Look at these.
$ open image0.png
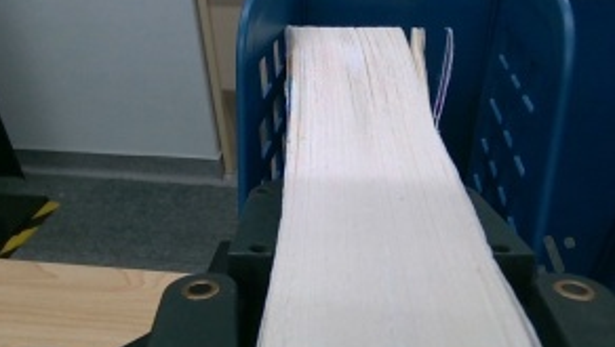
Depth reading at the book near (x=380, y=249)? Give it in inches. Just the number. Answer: 3.1
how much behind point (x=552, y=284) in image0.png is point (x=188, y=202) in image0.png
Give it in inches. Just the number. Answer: 56.3
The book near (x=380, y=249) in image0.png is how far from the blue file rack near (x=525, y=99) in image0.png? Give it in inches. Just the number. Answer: 3.6
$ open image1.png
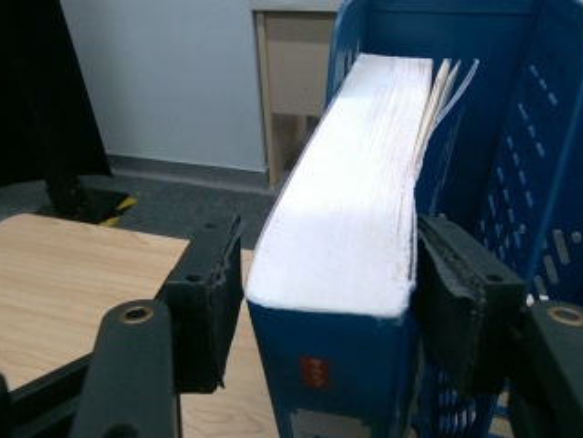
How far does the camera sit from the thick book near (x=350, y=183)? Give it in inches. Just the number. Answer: 3.4
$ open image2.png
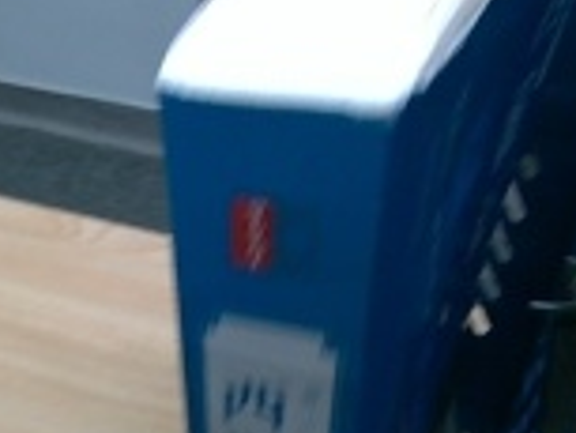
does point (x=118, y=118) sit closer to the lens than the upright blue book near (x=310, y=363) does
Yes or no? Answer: No
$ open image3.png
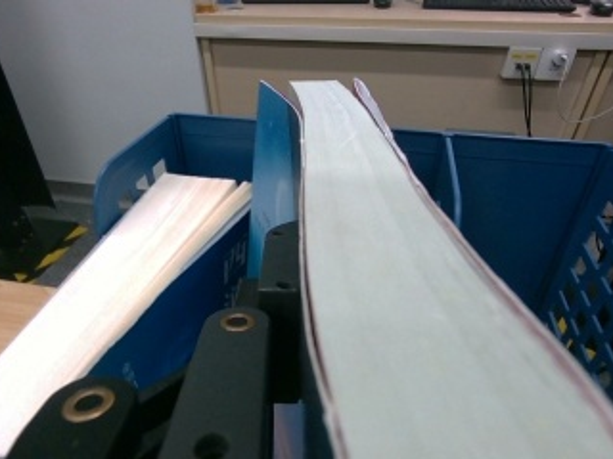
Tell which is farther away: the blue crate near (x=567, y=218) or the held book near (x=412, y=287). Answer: blue crate
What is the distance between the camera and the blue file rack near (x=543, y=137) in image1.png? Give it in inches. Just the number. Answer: 6.1
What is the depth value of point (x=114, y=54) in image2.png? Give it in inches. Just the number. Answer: 63.5
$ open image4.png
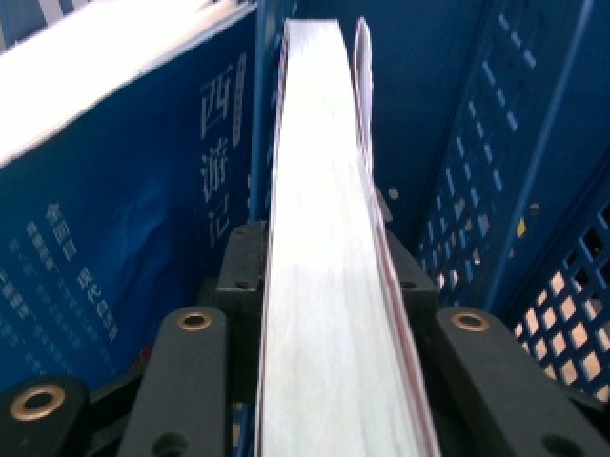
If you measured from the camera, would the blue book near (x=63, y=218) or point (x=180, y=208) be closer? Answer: blue book near (x=63, y=218)
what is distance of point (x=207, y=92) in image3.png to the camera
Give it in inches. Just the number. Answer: 55.5
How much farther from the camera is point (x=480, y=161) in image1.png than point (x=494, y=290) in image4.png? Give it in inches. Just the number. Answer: 4.0
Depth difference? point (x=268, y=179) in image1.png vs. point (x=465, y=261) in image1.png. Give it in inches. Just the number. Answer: 61.5
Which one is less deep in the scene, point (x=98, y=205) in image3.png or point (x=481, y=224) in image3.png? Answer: point (x=98, y=205) in image3.png
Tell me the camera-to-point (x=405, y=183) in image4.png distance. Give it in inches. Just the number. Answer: 9.8
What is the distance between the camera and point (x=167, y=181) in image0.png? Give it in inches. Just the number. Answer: 63.2
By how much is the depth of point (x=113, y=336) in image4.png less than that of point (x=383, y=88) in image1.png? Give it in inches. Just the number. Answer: 1.2
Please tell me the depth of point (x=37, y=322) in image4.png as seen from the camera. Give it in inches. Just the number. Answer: 3.8
